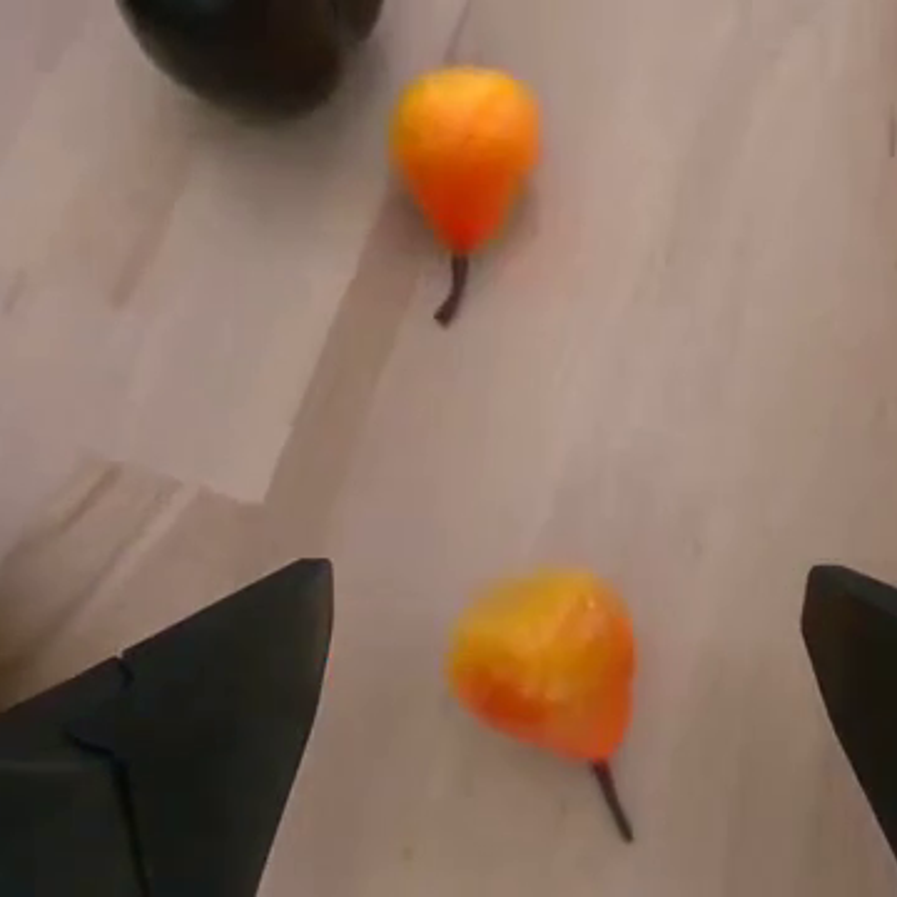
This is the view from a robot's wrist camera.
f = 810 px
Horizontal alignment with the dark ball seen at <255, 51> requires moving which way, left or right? left
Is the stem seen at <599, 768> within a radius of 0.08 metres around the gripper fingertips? yes
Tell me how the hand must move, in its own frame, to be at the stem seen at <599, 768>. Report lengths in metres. 0.006 right / 0.050 down / 0.023 forward
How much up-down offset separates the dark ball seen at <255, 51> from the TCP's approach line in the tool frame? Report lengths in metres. 0.076 up
